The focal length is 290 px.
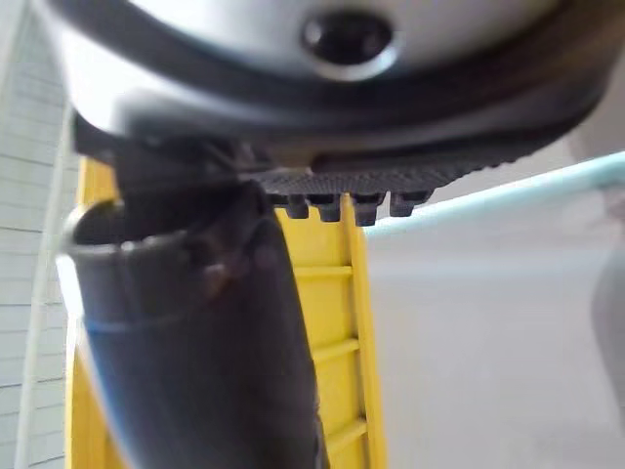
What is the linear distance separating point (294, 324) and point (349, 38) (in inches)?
2.27

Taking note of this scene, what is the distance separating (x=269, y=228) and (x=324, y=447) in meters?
0.109

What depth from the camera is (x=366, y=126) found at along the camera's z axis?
4.6 cm

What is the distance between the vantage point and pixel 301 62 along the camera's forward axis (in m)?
0.044

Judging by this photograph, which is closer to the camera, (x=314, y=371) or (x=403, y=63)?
(x=403, y=63)

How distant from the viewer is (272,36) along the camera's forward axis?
0.041m

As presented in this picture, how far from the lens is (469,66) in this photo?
4.2 centimetres

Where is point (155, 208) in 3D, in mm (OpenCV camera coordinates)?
(-29, -5, 53)

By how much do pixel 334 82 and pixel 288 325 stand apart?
51 mm

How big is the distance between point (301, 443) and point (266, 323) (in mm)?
33

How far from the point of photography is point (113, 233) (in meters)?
0.051

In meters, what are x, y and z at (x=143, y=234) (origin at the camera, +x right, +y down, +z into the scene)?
(-0.030, -0.001, 0.051)

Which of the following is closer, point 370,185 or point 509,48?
point 509,48

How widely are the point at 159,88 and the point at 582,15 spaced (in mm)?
58

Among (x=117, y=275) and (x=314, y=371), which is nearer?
(x=117, y=275)

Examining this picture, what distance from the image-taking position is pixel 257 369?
2.44 inches

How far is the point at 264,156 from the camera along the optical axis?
1.95 inches

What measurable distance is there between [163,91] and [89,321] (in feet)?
0.135

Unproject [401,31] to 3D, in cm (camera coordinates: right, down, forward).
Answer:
(1.1, -2.8, 4.0)

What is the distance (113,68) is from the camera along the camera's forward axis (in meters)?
0.041

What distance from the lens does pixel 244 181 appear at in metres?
0.057
